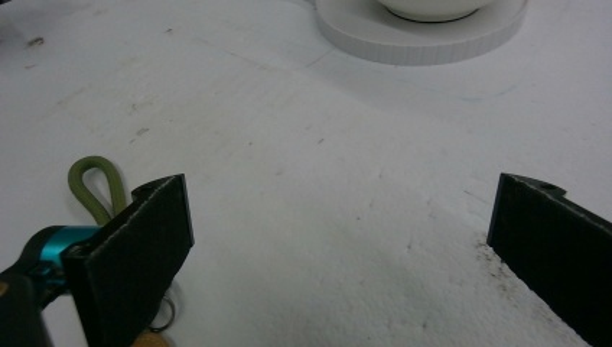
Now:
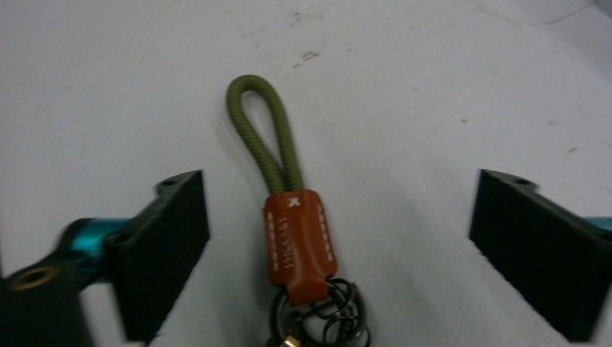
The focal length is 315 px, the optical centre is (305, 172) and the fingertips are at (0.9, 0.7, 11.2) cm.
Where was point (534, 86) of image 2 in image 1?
[298, 107]
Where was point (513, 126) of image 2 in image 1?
[283, 137]
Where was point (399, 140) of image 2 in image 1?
[204, 170]
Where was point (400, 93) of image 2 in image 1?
[206, 138]
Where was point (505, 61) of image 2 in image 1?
[279, 97]
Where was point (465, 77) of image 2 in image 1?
[251, 114]
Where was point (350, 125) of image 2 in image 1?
[169, 170]
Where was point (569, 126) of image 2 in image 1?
[319, 126]
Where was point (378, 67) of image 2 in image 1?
[191, 125]
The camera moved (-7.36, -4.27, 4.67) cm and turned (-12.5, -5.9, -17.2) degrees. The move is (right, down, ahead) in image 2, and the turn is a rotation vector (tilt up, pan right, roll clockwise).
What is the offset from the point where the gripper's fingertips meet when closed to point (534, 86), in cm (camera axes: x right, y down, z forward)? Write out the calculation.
In image 1: (298, 107)
Lens distortion: small
With the camera's turn undone = (298, 107) rotated by (12.5, 5.9, 17.2) degrees = (363, 37)
Shift in x = 363 − 534 = -171 px
Pixels from centre = 363 − 305 = 58 px
Depth = (focal length × move right − pixels from centre × move ahead) / shift = (315 × (-7.36) − 58 × 4.67) / (-171) = (-2318.4 − 270.86) / (-171) = -2589.26 / (-171) = 15.1 cm
Right of the camera = (x − centre x) × depth / focal length = (534 − 305) × 15.1 / 315 = 11.0 cm
Down from the camera = (y − centre y) × depth / focal length = (86 − 172) × 15.1 / 315 = -4.1 cm
Offset = (right, down, depth) − fingertips = (11.0, -4.1, 15.1) − (0.9, 0.7, 11.2) = (10.1, -4.8, 3.9) cm
Between the fingers? no
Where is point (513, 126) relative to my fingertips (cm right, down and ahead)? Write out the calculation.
In image 1: (283, 137)
Lens distortion: small
With the camera's turn undone = (283, 137) rotated by (12.5, 5.9, 17.2) degrees = (337, 65)
Shift in x = 337 − 513 = -176 px
Pixels from centre = 337 − 305 = 32 px
Depth = (focal length × move right − pixels from centre × move ahead) / shift = (315 × (-7.36) − 32 × 4.67) / (-176) = (-2318.4 − 149.44) / (-176) = -2467.84 / (-176) = 14.0 cm
Right of the camera = (x − centre x) × depth / focal length = (513 − 305) × 14.0 / 315 = 9.2 cm
Down from the camera = (y − centre y) × depth / focal length = (126 − 172) × 14.0 / 315 = -2.0 cm
Offset = (right, down, depth) − fingertips = (9.2, -2.0, 14.0) − (0.9, 0.7, 11.2) = (8.3, -2.7, 2.8) cm
Between the fingers? no
